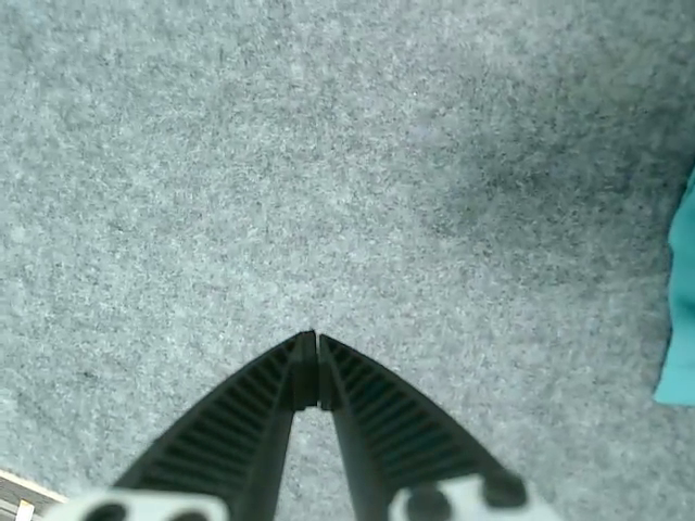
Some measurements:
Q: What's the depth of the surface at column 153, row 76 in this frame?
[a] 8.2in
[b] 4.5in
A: a
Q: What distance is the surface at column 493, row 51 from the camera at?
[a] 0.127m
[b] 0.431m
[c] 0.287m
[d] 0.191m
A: d
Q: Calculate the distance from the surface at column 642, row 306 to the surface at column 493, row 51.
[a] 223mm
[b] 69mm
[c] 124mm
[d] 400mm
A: c
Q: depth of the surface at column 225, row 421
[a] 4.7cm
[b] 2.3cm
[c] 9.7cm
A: c
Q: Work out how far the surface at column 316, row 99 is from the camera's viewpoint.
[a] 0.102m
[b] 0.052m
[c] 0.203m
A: c
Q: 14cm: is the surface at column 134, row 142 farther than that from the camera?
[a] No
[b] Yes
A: b
